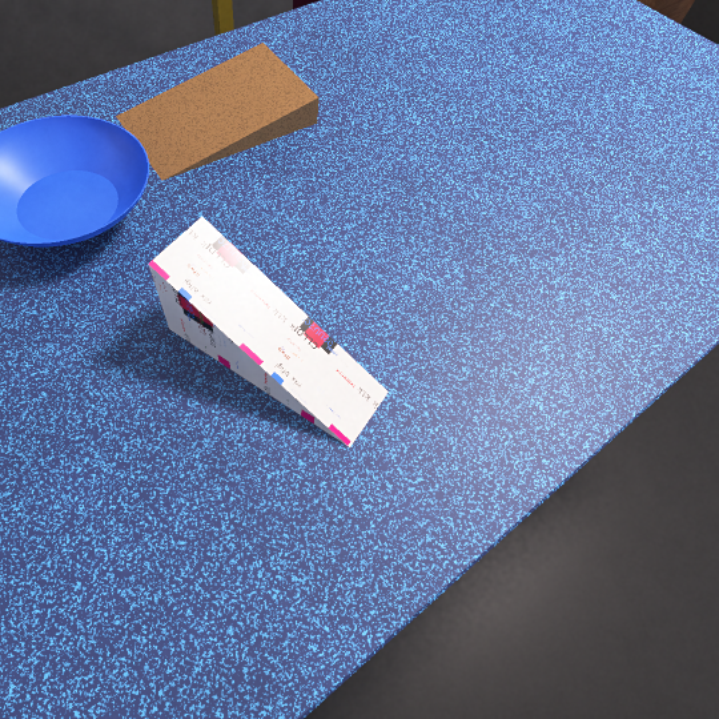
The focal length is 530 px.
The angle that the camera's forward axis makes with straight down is 31 degrees.
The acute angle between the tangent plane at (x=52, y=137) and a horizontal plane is 46 degrees.
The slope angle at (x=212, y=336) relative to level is 90 degrees.
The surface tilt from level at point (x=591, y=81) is 0 degrees.
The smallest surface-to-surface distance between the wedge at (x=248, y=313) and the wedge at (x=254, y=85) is 14.1 cm.
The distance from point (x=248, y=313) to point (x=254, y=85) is 31.8 cm.
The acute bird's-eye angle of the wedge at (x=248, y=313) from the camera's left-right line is 32 degrees.
